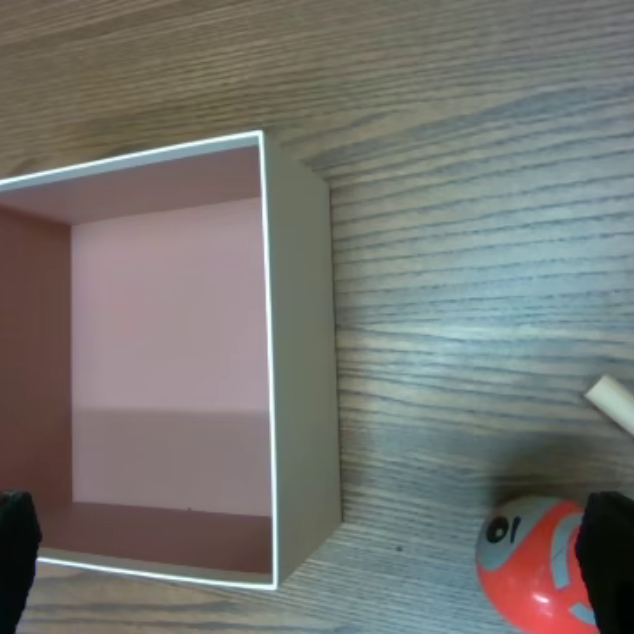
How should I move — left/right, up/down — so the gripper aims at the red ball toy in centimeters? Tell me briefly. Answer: 9.0 cm right and 11.5 cm down, then it's aligned.
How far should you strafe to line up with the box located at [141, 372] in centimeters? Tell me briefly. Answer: 10.2 cm left to line up with the box.
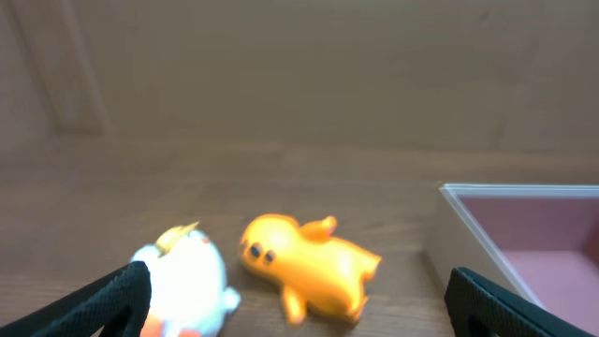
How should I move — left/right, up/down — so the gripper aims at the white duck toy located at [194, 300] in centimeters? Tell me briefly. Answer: 8.0 cm left and 11.7 cm down, then it's aligned.
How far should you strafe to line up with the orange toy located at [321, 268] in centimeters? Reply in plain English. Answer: 1.8 cm right to line up with the orange toy located at [321, 268].
